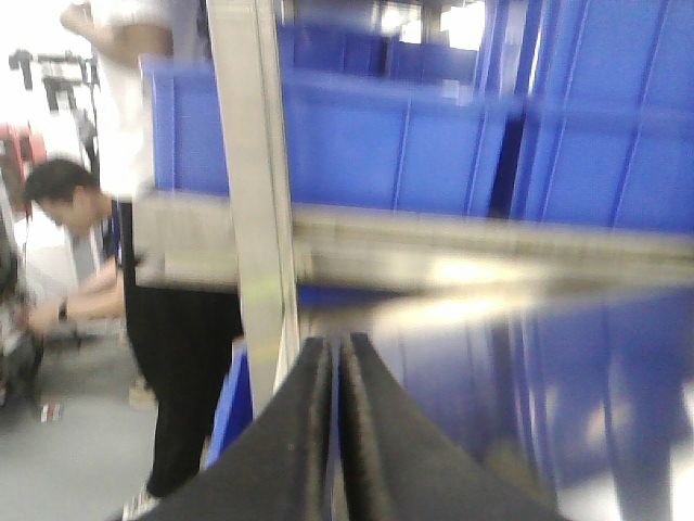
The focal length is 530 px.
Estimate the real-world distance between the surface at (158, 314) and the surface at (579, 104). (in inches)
Close to 36.4 in.
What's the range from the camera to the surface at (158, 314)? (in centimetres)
The camera is 119.9 cm from the surface at (158, 314).
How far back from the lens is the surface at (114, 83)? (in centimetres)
Somewhere near 104.2 cm.
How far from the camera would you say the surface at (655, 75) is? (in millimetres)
Somewhere near 675 mm.
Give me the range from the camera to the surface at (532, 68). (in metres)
About 0.721 m from the camera.
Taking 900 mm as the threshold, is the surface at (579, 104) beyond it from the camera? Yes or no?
no
